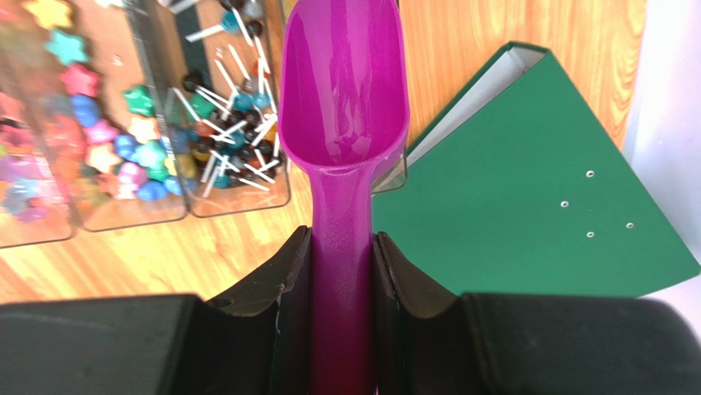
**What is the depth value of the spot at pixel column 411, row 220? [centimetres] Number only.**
34.3

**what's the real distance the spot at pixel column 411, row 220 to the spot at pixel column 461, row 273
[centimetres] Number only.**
9.1

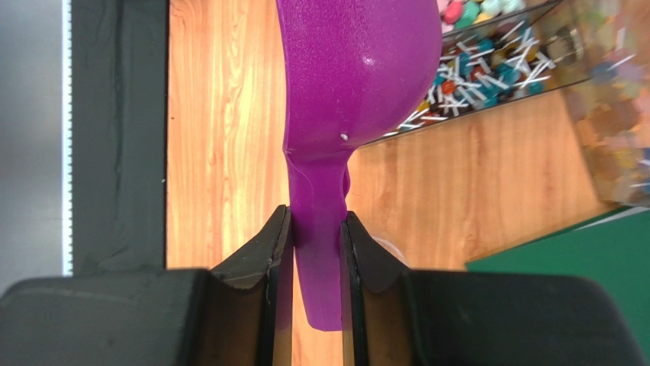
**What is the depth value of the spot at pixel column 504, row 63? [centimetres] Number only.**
34.7

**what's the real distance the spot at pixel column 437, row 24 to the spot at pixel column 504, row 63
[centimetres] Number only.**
32.1

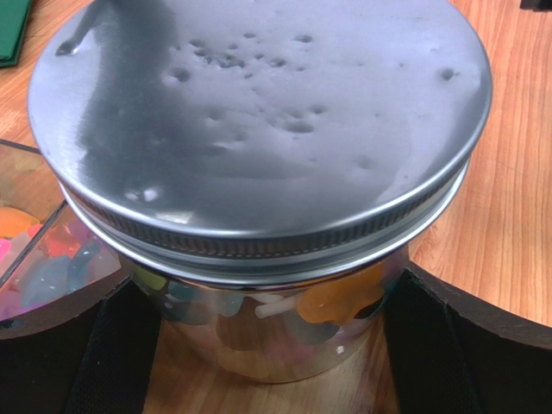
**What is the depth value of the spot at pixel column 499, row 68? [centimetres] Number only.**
22.5

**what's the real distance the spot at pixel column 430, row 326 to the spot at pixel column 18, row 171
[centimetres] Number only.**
14.2

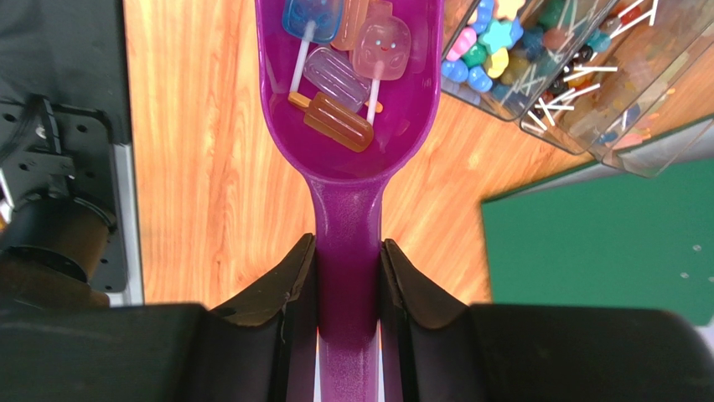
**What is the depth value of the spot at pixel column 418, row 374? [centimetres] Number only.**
5.9

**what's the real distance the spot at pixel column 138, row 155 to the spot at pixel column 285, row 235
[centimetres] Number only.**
15.0

